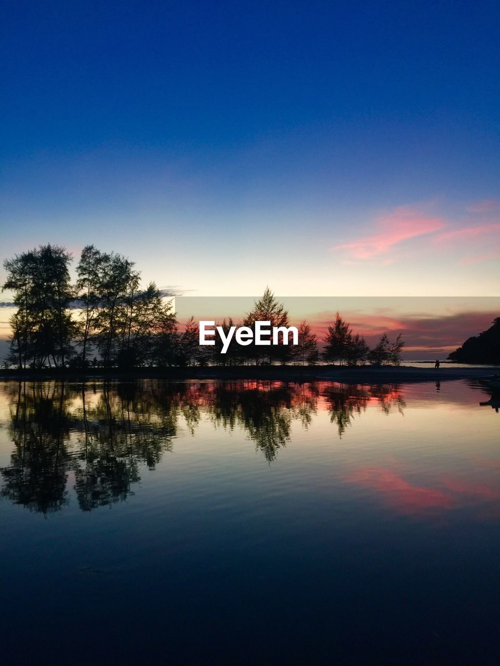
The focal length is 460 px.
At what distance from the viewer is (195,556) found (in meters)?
6.26

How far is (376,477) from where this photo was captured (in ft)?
33.8

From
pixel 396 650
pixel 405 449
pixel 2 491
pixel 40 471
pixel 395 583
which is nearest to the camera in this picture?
pixel 396 650

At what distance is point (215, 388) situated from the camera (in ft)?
144

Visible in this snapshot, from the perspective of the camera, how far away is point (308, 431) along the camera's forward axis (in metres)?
16.8

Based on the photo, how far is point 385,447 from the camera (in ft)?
45.4

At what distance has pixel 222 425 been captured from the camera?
18.6 metres

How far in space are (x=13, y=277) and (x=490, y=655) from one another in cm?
7250

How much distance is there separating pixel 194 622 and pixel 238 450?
867 cm

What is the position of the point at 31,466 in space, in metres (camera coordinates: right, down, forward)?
(-5.53, 3.40, 11.73)

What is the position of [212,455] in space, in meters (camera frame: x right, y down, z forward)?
(-1.03, 3.38, 12.80)

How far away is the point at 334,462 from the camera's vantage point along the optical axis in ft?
38.7

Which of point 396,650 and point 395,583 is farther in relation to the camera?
point 395,583

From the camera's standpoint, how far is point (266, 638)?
448 centimetres

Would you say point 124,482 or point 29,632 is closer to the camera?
point 29,632

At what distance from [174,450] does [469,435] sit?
10.1 metres

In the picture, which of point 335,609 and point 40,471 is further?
point 40,471

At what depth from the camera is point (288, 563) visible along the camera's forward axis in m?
6.04

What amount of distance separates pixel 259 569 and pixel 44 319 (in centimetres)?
6806

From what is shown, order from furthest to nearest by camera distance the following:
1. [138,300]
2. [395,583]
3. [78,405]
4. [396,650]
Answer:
1. [138,300]
2. [78,405]
3. [395,583]
4. [396,650]

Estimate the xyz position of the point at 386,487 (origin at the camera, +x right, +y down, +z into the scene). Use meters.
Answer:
(2.82, 3.20, 9.59)

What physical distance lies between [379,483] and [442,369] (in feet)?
223

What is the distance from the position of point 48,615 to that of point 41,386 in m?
48.0
